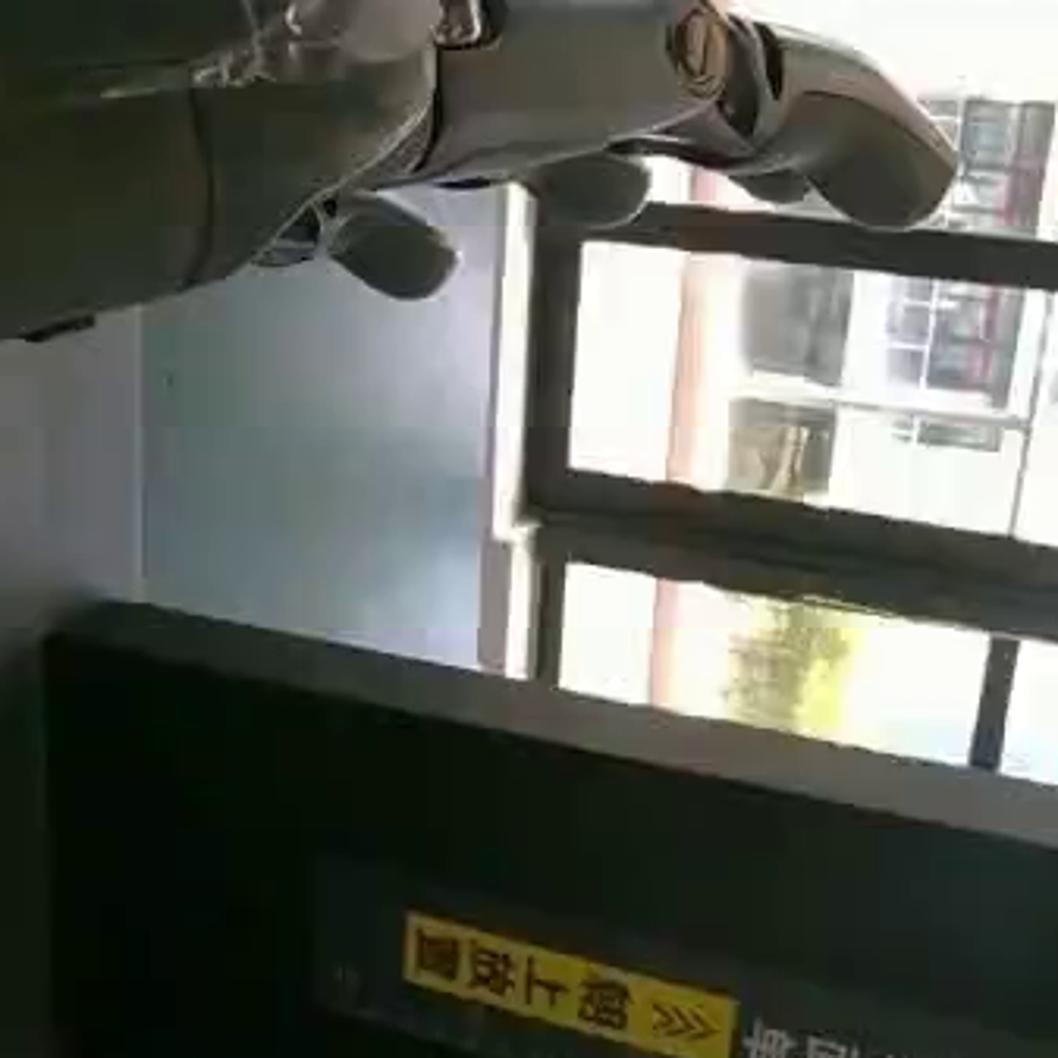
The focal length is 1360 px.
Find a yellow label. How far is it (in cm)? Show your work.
Pixel: (469, 965)
Endpoints: (407, 947), (734, 1037)
Size in the image = √((734 − 407)² + (1037 − 947)²) = 339 px
Physical size ≈ 8.8 cm
Distance = focal length × physical size / size in the image = 1360 × 8.8 / 339 = 35.3 cm
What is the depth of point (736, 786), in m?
0.316
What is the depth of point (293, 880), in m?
0.362
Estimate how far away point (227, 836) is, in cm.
36.7
